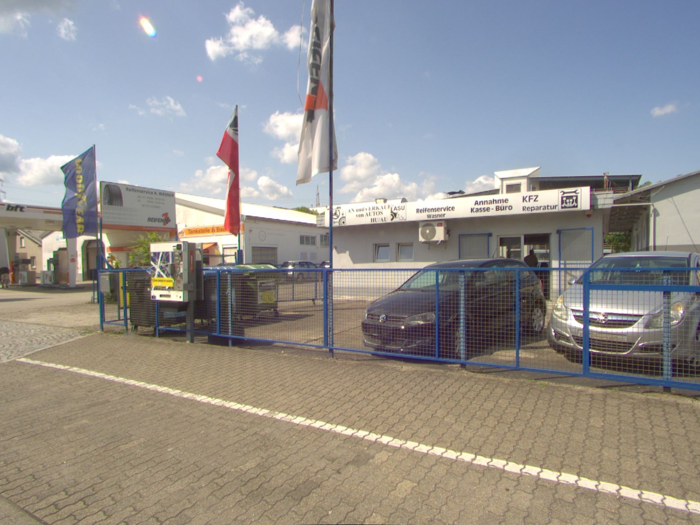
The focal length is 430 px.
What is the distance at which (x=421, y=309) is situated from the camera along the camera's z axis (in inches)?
219

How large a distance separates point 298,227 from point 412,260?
67.6ft

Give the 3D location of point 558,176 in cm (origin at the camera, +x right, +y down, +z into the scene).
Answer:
(3403, -1351, 7061)

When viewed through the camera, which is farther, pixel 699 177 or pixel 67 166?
pixel 699 177

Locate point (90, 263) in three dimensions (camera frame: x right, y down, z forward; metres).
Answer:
(-25.40, 0.08, 41.87)

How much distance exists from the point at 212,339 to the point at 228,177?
6471 mm

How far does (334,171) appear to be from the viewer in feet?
20.7

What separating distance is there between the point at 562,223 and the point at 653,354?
898cm

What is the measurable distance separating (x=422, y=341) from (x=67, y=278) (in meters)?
30.1

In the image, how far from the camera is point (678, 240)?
27313 mm

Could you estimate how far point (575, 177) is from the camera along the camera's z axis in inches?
2762

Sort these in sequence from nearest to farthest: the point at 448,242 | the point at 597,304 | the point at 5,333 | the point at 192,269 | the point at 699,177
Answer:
the point at 597,304 < the point at 192,269 < the point at 5,333 < the point at 448,242 < the point at 699,177

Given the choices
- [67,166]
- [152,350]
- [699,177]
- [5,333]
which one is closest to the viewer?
[152,350]

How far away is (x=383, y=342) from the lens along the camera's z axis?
6.45 meters

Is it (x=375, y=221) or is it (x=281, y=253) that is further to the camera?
(x=281, y=253)

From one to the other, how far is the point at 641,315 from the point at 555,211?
8.18 meters

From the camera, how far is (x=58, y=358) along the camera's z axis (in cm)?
680

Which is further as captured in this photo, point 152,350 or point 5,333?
point 5,333

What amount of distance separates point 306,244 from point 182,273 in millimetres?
28980

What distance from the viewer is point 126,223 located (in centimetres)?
990

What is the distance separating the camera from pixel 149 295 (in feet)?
28.2

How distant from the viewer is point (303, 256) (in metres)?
35.8

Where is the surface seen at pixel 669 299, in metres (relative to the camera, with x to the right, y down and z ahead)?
(3.14, 0.35, 4.25)
